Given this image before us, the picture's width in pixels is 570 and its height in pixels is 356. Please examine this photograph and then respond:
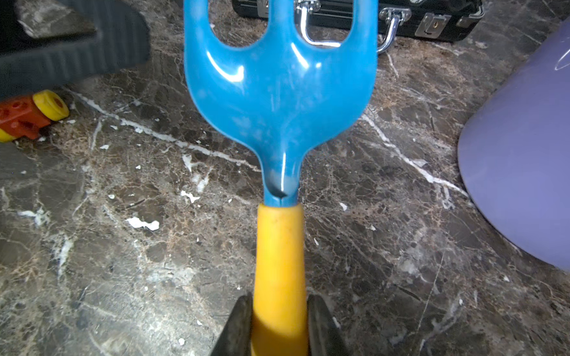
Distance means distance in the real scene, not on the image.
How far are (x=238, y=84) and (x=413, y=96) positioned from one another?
0.245 meters

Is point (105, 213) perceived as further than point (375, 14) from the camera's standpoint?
Yes

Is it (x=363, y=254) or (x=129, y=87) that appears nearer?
(x=363, y=254)

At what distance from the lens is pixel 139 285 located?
171 mm

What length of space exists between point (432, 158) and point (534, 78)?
0.086 m

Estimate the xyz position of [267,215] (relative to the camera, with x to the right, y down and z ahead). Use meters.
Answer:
(-0.007, 0.013, 0.078)

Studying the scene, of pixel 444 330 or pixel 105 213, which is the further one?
pixel 105 213

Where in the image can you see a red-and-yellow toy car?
(20,114)

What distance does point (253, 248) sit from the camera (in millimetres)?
185

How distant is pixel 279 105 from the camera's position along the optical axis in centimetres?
7.6

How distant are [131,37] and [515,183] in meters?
0.242

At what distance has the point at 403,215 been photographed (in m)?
0.200

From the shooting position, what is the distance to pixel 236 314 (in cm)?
7.8

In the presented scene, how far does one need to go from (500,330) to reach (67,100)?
45.5cm

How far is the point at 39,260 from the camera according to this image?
175 mm

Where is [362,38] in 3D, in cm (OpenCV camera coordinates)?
(2.8, -4.8, 8.1)

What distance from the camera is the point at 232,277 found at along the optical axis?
0.579 feet

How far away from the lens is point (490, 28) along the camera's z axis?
29.9 centimetres
